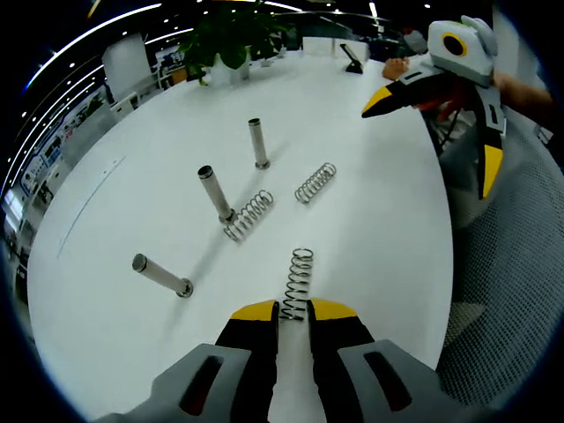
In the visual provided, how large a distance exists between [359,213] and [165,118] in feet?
1.70

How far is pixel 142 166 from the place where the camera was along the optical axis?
9.54 inches

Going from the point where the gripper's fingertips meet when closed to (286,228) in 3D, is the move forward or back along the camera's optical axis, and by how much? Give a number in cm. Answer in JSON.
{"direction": "forward", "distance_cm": 4.6}

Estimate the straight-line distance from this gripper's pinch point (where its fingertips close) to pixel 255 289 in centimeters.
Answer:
3.3

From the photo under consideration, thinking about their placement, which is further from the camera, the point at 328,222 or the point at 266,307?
the point at 328,222

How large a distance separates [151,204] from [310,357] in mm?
236

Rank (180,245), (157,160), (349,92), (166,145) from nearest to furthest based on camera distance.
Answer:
(180,245)
(157,160)
(166,145)
(349,92)

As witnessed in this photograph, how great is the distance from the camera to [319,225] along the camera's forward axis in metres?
0.16

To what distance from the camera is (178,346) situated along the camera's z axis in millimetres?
100

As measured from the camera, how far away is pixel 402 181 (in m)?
0.19

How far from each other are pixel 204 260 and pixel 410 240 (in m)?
0.18

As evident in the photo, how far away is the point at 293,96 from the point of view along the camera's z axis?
0.36 meters

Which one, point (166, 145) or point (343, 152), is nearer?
point (343, 152)

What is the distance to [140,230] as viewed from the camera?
0.544ft

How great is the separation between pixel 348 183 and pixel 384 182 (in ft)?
0.15

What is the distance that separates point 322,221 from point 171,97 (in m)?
0.80

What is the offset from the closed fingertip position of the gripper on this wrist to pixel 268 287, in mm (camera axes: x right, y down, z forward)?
(-20, -4, 16)

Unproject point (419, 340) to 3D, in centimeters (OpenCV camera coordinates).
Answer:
(10.0, 9.8, 9.4)

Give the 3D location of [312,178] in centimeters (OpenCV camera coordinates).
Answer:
(2.2, -3.5, 18.1)

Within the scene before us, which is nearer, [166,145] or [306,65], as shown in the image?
[166,145]

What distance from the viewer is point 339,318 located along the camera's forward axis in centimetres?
8.0

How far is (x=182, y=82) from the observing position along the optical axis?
751 millimetres

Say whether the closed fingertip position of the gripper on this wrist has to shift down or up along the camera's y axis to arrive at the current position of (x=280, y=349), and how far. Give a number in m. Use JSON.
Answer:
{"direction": "down", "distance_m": 0.034}

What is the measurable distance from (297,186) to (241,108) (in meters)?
0.26

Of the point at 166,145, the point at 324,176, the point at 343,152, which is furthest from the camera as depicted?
the point at 166,145

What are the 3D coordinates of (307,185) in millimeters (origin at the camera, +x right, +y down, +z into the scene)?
(17, -28, 179)

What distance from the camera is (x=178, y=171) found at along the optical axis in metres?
0.22
